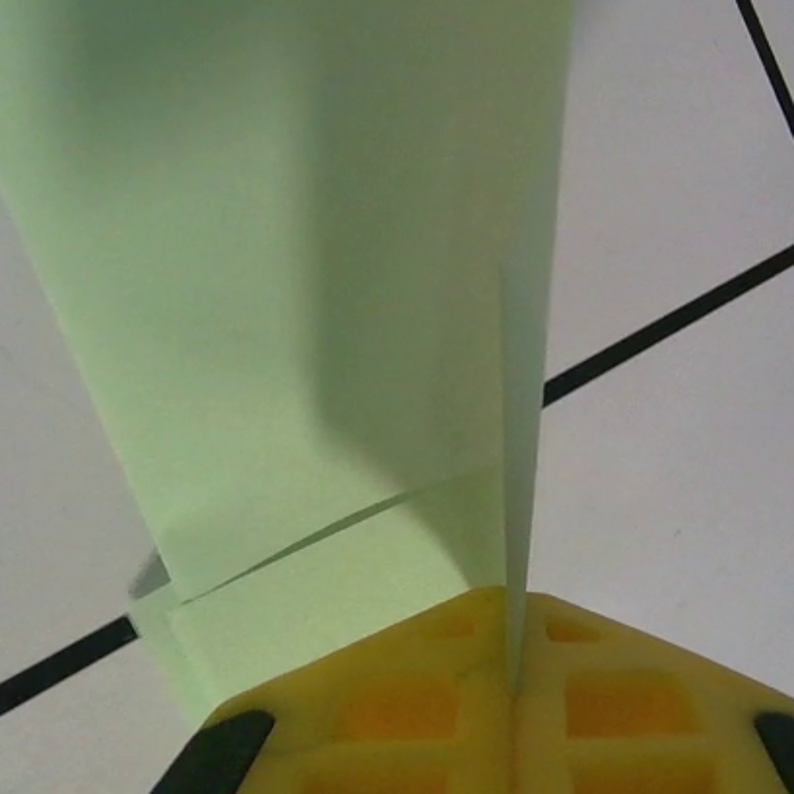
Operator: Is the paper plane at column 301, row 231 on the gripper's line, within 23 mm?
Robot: No
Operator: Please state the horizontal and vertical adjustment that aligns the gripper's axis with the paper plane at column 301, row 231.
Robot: It's 31 mm left and 36 mm up.
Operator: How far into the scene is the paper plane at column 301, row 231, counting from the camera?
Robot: Looks like 120 mm.
